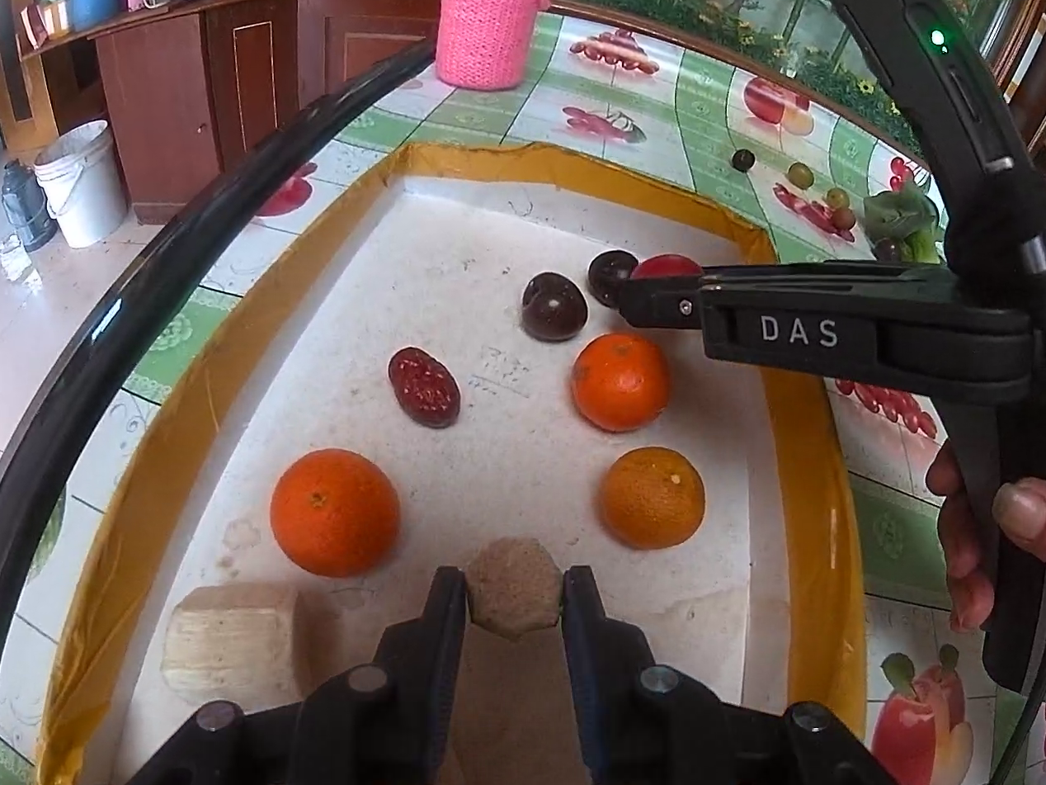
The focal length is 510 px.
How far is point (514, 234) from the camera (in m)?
0.229
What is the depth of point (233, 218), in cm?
20.2
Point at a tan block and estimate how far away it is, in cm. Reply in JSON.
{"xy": [511, 595], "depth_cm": 11.9}
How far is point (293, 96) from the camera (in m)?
1.033
